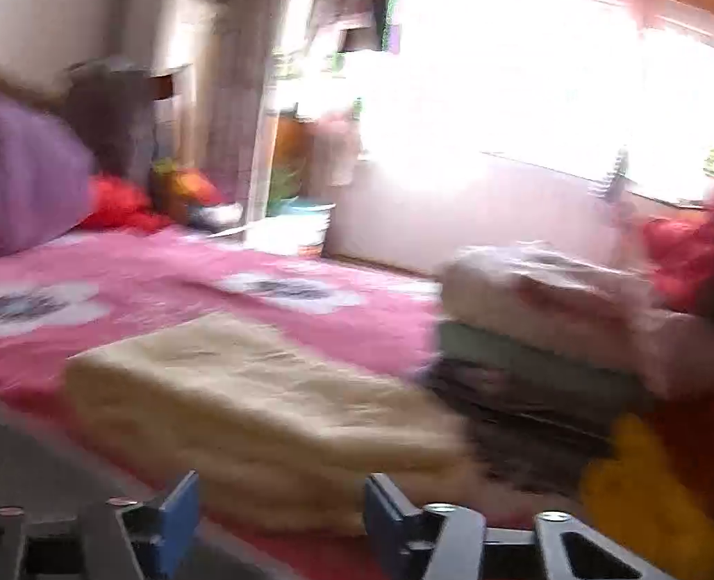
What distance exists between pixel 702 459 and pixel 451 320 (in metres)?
0.243

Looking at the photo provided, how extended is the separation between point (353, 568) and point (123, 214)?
1.042 meters

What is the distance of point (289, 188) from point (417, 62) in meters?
1.174

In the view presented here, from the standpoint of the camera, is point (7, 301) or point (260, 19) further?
point (260, 19)

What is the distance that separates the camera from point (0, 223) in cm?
69.5

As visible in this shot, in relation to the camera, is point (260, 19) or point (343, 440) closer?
point (343, 440)

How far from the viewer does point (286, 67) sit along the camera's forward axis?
7.386ft

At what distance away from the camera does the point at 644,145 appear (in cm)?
268.8

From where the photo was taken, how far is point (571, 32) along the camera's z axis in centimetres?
270.8

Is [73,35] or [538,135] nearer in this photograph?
[73,35]

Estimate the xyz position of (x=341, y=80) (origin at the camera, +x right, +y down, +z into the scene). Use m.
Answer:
(-0.066, -1.318, 3.065)

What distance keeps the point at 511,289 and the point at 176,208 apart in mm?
1251

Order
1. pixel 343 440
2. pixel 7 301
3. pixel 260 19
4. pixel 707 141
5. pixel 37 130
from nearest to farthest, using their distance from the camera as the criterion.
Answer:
1. pixel 343 440
2. pixel 7 301
3. pixel 37 130
4. pixel 260 19
5. pixel 707 141

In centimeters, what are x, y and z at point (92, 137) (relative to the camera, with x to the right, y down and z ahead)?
(-72.9, -45.7, 128.6)

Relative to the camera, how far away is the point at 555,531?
8.0 cm

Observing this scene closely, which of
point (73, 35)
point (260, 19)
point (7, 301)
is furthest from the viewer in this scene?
point (260, 19)

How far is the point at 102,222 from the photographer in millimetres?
1031

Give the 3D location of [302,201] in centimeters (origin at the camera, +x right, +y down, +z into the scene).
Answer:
(-30.6, -51.8, 295.6)

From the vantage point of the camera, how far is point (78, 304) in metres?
0.562

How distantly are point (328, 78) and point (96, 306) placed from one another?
2769 mm

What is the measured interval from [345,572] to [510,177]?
3036 mm

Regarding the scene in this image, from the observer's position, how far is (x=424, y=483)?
0.241 m

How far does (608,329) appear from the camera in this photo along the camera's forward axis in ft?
1.075
